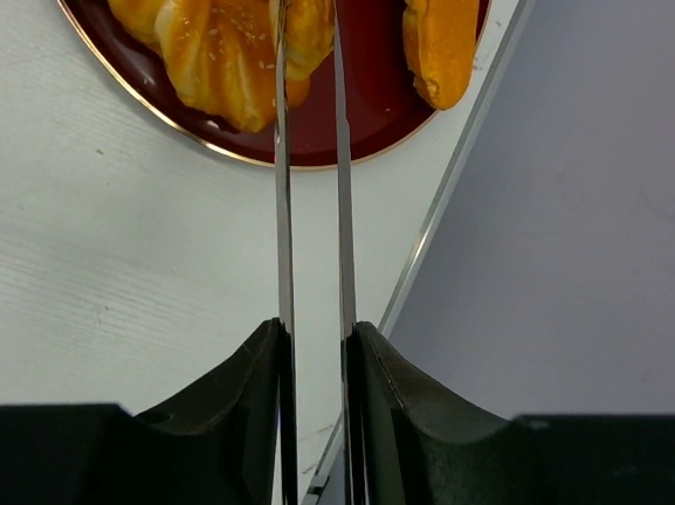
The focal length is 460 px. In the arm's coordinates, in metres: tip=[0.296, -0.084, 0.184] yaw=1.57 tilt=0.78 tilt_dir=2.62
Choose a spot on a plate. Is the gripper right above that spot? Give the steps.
Plate: at (359, 96)
Going straight down, the gripper lands at: (201, 229)
Gap right in the picture ≈ 0.114 m
Gap up in the picture ≈ 0.088 m
Picture right, in the arm's axes = (cos(yaw), sin(yaw)) = (cos(1.57), sin(1.57)) = (0.001, 1.000)
Picture up, in the arm's axes = (-sin(yaw), cos(yaw)) = (-1.000, 0.001)
Move = gap right × picture right + gap up × picture up = 0.114 × (0.001, 1.000) + 0.088 × (-1.000, 0.001) = (-0.088, 0.114) m
New position = tip + move = (0.296, -0.084) + (-0.088, 0.114) = (0.208, 0.030) m
Length of the move = √((-0.088)² + 0.114²) = 0.144 m
Lined up (within 0.02 m)? 0.144 ≥ 0.02, so no
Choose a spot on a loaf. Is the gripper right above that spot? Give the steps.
Loaf: at (307, 14)
Going straight down, the gripper lands at: (201, 229)
Gap right in the picture ≈ 0.023 m
Gap up in the picture ≈ 0.105 m
Picture right, in the arm's axes = (cos(yaw), sin(yaw)) = (cos(1.57), sin(1.57)) = (0.001, 1.000)
Picture up, in the arm's axes = (-sin(yaw), cos(yaw)) = (-1.000, 0.001)
Move = gap right × picture right + gap up × picture up = 0.023 × (0.001, 1.000) + 0.105 × (-1.000, 0.001) = (-0.105, 0.023) m
New position = tip + move = (0.296, -0.084) + (-0.105, 0.023) = (0.191, -0.061) m
Length of the move = √((-0.105)² + 0.023²) = 0.107 m
Lined up (within 0.02 m)? 0.107 ≥ 0.02, so no
